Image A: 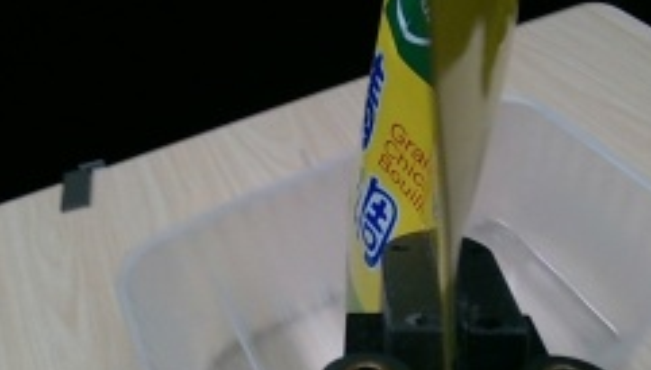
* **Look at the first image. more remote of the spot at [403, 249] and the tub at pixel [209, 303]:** the tub at pixel [209, 303]
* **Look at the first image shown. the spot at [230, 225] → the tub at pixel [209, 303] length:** 49 millimeters
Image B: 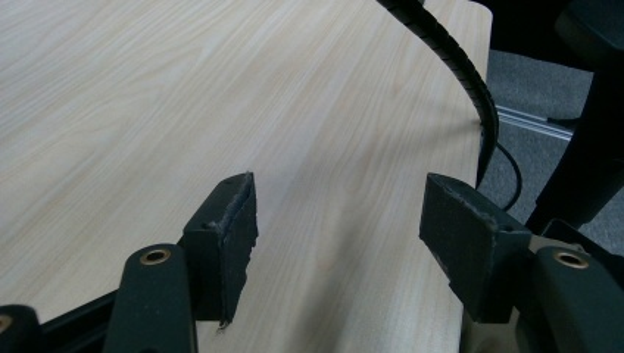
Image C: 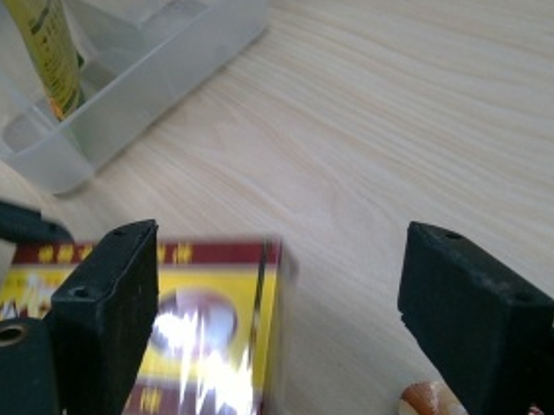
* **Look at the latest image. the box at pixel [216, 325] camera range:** 128 millimeters
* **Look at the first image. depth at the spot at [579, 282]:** 328 millimeters
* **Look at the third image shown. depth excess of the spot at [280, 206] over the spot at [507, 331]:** 167 millimeters
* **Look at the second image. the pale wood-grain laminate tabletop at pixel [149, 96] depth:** 232 millimeters
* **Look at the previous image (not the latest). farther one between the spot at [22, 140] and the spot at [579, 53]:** the spot at [579, 53]
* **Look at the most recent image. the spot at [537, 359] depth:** 71 millimeters
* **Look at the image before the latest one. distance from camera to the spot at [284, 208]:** 181 millimeters
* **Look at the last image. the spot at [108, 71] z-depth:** 348 millimeters
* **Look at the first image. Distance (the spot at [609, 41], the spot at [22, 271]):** 510 millimeters
